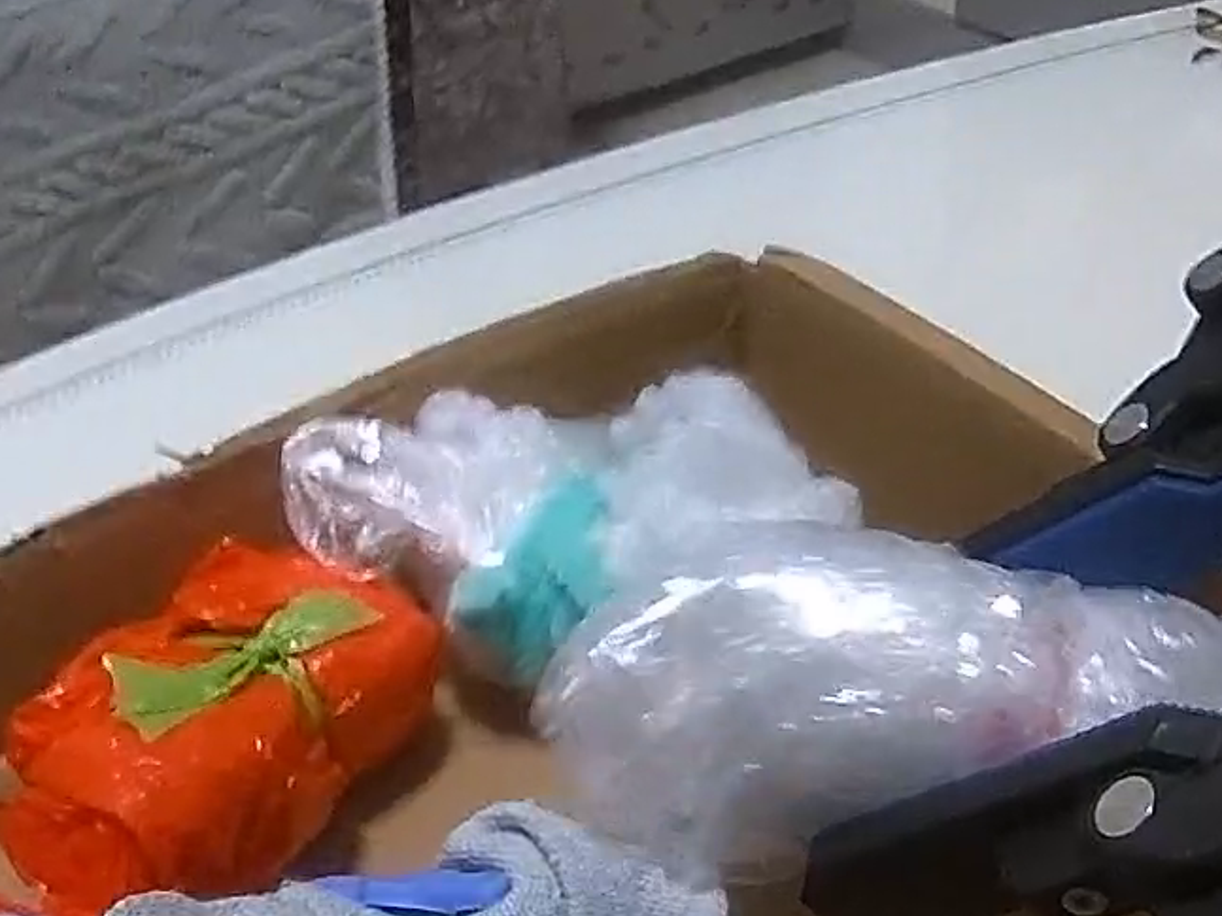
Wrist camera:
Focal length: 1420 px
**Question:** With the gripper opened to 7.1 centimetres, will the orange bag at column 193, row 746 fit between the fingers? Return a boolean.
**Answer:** True

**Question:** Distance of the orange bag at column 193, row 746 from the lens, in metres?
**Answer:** 0.170 metres or so.

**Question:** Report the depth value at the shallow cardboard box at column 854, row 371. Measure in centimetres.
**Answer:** The depth is 22.2 centimetres.

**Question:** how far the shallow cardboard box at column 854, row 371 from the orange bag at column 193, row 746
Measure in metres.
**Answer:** ~0.123 metres

